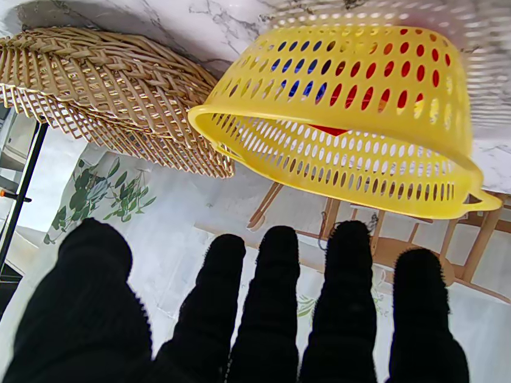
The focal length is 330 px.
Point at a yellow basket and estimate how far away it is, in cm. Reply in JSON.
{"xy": [334, 109], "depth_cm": 14.0}
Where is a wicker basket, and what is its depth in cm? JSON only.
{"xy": [99, 82], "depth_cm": 24.7}
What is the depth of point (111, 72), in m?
0.249
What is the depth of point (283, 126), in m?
0.283
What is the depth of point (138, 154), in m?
0.493
